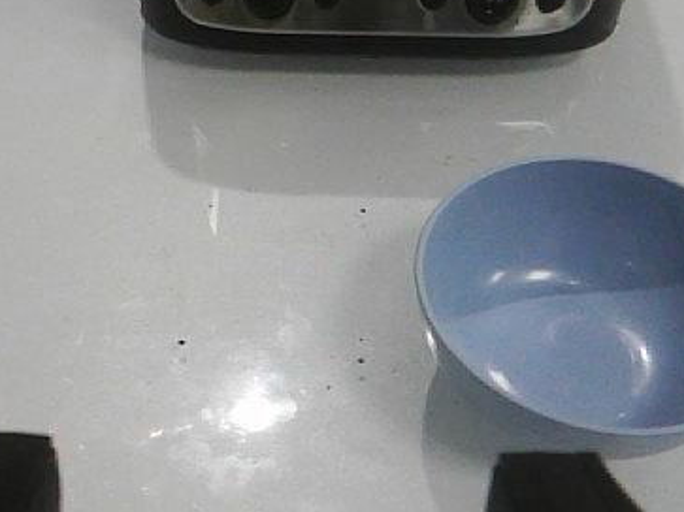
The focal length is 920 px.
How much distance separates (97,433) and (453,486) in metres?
0.142

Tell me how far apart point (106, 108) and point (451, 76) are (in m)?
0.190

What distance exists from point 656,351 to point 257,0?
10.35 inches

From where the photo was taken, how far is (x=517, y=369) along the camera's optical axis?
39.0 cm

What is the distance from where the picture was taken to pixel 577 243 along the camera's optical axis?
16.27 inches

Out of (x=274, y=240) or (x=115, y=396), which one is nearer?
(x=115, y=396)

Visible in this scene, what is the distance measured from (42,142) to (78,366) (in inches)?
5.81

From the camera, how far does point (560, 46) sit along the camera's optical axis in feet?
1.657

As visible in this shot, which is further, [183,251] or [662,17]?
[662,17]

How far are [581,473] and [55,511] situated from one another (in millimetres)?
61

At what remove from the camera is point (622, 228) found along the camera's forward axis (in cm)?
40.7

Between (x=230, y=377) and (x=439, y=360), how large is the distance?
0.301ft

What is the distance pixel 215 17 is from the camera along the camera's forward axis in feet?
1.623

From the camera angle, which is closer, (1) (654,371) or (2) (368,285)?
(1) (654,371)

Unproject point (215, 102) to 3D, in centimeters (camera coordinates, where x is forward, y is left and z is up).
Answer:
(50.1, 6.9, 8.3)

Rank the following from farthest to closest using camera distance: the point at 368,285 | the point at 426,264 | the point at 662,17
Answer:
the point at 662,17
the point at 368,285
the point at 426,264

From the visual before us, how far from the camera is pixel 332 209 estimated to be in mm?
451

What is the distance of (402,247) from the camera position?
436mm

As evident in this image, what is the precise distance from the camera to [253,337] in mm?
398

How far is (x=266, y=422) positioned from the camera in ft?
1.213

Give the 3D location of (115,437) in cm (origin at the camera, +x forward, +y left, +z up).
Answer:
(36.2, 9.0, -7.3)

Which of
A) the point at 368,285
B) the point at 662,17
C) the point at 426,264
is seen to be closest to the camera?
the point at 426,264

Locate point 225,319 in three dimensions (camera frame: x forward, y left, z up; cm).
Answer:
(40.4, 5.1, -2.8)
